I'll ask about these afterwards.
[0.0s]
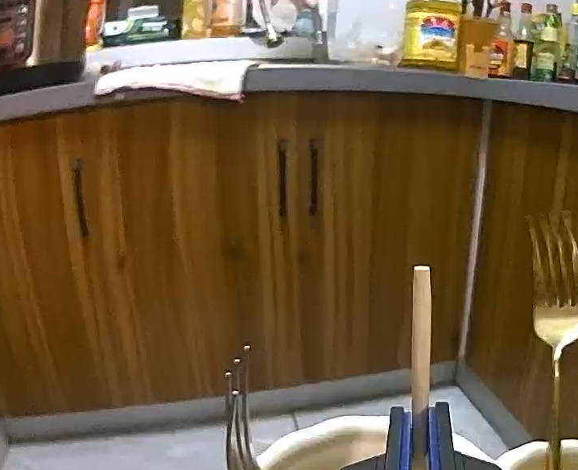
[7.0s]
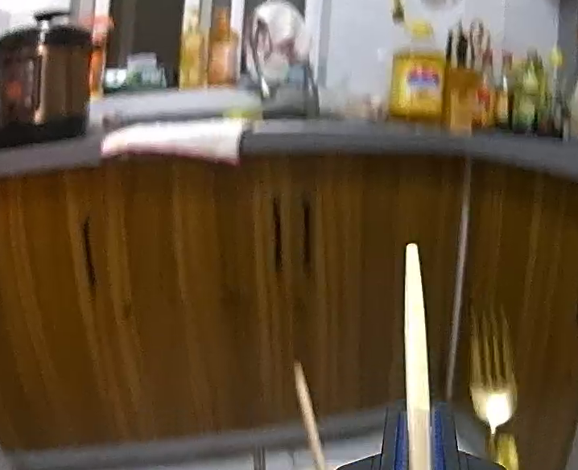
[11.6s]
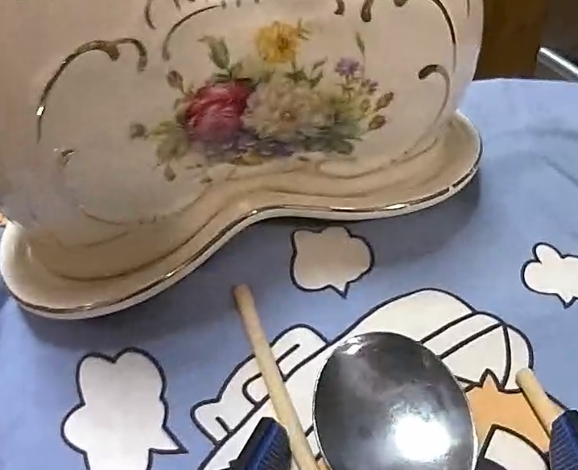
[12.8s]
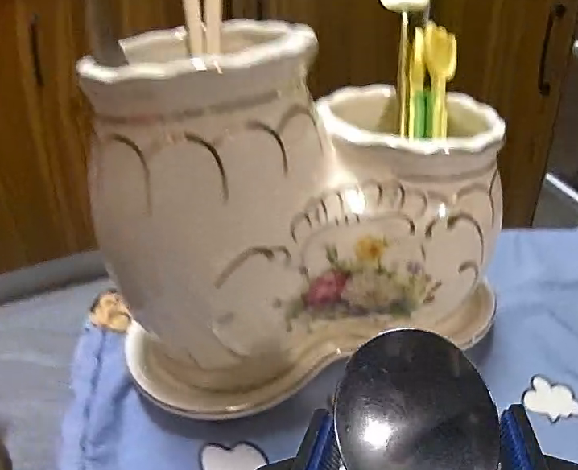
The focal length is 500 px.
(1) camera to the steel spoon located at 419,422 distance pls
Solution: Around 10.9 cm.
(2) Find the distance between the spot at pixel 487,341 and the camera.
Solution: About 24.2 cm.
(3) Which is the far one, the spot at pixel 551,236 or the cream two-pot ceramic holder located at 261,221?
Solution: It would be the spot at pixel 551,236.
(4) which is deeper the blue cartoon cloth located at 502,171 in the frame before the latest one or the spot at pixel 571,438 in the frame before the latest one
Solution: The blue cartoon cloth located at 502,171 in the frame before the latest one sits farther back.
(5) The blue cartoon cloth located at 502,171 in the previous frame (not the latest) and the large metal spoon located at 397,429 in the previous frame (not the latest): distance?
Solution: Around 13.0 cm.
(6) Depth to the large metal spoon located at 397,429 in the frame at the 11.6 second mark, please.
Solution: The depth is 11.0 cm.
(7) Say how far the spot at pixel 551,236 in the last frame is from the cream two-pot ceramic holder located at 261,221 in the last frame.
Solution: 25.7 cm
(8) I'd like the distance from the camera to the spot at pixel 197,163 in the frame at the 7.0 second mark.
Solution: Somewhere near 98.3 cm.
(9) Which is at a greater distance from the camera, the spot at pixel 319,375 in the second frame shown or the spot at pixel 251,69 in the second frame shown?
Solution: Farther: the spot at pixel 251,69 in the second frame shown
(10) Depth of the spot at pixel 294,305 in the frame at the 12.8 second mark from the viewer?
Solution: That's 18.5 cm.
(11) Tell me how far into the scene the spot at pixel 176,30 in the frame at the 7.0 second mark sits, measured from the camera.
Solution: About 154.6 cm.
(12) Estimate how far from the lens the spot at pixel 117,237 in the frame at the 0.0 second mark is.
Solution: Maybe 95.4 cm.
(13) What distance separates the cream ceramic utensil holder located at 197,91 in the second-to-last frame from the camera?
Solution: I'd estimate 12.0 cm.
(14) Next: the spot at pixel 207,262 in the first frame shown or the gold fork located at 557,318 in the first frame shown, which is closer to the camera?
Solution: It's the gold fork located at 557,318 in the first frame shown.
